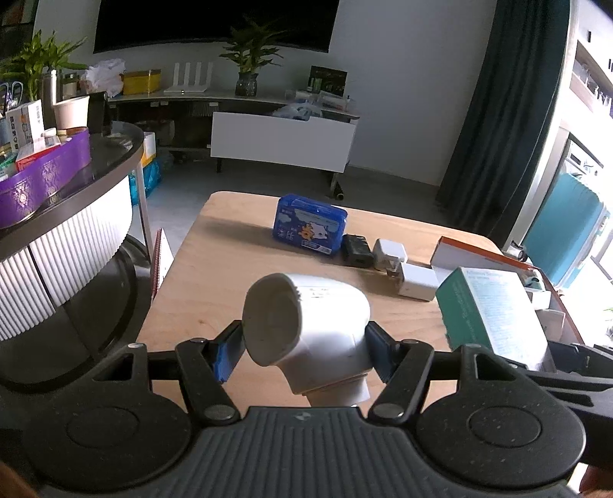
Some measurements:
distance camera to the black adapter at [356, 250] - 0.323 meters
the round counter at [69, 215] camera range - 0.272 meters
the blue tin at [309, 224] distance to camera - 0.320 meters
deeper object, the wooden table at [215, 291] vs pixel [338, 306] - The wooden table at [215, 291]
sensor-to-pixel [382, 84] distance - 1.155 meters
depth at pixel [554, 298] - 0.299 meters
